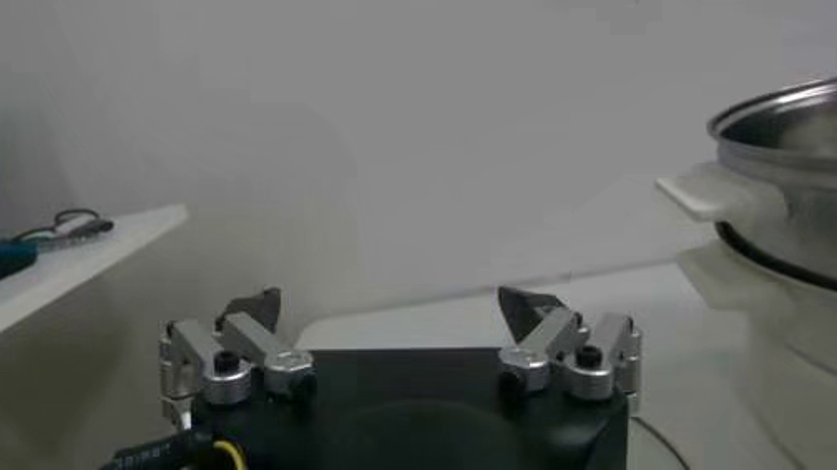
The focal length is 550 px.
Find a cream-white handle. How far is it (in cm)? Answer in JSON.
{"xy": [716, 195], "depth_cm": 32.5}
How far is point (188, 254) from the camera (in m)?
0.799
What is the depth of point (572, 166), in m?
0.674
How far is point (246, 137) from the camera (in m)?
0.748
